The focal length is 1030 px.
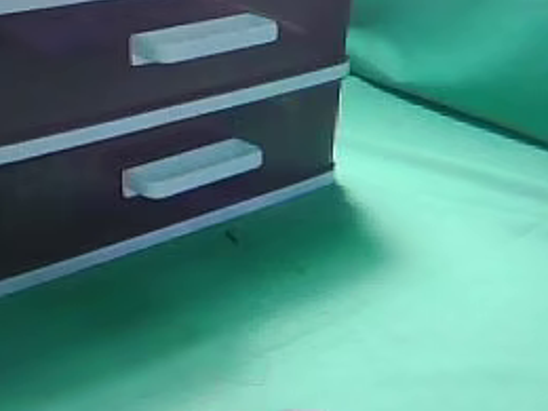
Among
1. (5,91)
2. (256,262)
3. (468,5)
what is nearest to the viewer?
(5,91)

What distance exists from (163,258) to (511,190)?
0.311 metres

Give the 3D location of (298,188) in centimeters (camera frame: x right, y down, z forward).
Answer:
(1.9, -1.3, 82.3)

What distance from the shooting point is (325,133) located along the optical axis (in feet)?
2.691

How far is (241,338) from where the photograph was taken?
641 mm

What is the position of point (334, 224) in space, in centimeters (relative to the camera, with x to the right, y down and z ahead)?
(4.6, 1.4, 78.7)

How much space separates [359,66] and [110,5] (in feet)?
1.569

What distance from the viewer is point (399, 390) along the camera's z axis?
605mm

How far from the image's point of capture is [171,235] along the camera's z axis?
74.6cm

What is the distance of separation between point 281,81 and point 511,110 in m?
0.290

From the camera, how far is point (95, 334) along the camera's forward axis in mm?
633

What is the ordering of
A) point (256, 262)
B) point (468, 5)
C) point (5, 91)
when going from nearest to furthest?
point (5, 91) < point (256, 262) < point (468, 5)

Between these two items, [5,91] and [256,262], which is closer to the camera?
[5,91]

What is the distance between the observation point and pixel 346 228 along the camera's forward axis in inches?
30.76

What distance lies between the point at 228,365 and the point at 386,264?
0.172m

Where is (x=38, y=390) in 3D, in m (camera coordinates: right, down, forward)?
(-0.132, 0.104, 0.579)

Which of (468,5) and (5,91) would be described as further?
(468,5)

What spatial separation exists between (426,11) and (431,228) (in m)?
0.293

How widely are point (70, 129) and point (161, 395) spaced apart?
18.2 centimetres

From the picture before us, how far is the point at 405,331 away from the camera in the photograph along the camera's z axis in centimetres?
66.2

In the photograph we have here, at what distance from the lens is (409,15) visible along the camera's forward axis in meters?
1.017

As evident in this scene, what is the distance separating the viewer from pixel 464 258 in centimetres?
75.5
